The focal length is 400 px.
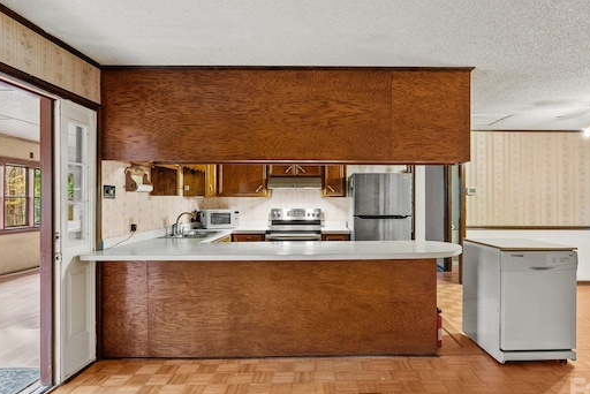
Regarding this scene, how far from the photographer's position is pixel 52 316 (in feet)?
9.50

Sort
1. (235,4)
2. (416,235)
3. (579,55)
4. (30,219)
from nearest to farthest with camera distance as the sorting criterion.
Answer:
1. (235,4)
2. (579,55)
3. (416,235)
4. (30,219)

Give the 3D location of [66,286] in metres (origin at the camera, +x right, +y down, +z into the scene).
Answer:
(-1.62, 0.64, 2.96)

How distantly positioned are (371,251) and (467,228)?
338cm

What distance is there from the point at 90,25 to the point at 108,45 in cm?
33

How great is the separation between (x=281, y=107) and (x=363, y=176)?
7.73ft

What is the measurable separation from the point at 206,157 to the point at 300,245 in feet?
3.67

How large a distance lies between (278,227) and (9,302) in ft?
11.3

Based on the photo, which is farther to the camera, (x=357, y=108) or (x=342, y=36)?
(x=357, y=108)

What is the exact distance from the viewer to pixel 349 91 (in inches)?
128

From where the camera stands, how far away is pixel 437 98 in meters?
3.22

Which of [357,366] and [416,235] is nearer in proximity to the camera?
[357,366]

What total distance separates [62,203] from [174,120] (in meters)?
1.02

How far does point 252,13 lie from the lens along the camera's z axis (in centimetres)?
232

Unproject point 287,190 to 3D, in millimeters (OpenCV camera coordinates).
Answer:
(-104, -96, 6110)

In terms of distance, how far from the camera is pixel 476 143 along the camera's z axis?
584cm

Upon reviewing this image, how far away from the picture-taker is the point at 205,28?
8.34 ft

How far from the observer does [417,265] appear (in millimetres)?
3212

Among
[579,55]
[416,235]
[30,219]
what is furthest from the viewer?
[30,219]

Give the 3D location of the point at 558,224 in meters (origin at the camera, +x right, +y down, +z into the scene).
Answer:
(3.94, 0.40, 5.74)

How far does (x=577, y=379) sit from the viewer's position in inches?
108

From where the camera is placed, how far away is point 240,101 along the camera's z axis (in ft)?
10.8

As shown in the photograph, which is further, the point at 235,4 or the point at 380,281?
the point at 380,281
